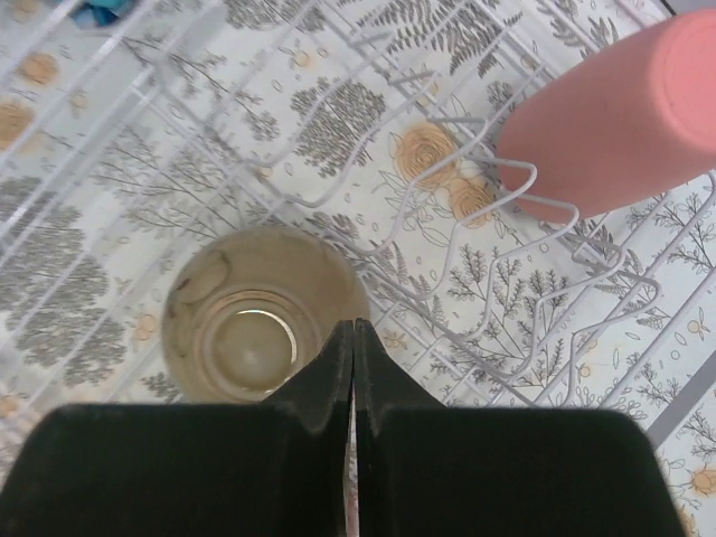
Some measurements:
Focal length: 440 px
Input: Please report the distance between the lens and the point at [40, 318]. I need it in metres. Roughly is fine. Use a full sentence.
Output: Looking through the camera, the point at [40, 318] is about 0.26 m away.
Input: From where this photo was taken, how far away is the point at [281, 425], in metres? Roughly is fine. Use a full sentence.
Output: Relative to the camera, the point at [281, 425] sits at a depth of 0.04 m.
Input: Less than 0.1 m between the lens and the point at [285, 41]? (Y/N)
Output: N
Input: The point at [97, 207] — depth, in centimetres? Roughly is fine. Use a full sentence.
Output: Measured from the camera, the point at [97, 207] is 26 cm away.
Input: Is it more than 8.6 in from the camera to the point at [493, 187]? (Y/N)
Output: Y
